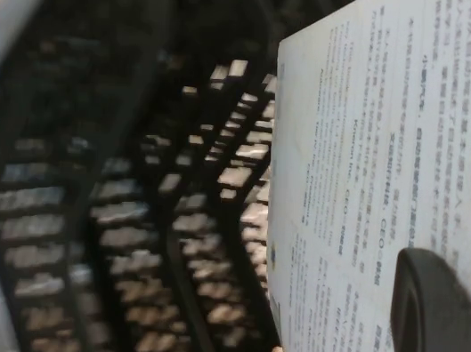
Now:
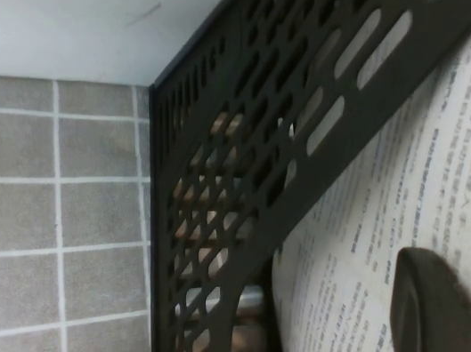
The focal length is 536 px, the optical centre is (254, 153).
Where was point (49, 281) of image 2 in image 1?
out of view
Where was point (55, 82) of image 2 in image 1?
out of view
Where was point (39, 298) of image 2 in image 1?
out of view
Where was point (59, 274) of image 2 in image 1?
out of view
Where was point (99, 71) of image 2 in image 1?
out of view
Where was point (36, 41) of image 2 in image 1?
out of view
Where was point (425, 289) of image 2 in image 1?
on the gripper
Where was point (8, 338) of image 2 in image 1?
out of view
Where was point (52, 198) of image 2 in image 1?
out of view
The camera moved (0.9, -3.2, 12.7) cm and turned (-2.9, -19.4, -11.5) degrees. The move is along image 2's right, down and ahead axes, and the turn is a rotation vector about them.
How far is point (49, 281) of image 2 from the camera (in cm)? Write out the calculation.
Match in image 1: out of view, so can't triangulate
Depth ≈ 31.8 cm
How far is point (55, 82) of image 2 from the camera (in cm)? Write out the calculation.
Match in image 1: out of view, so can't triangulate
Depth ≈ 35.8 cm
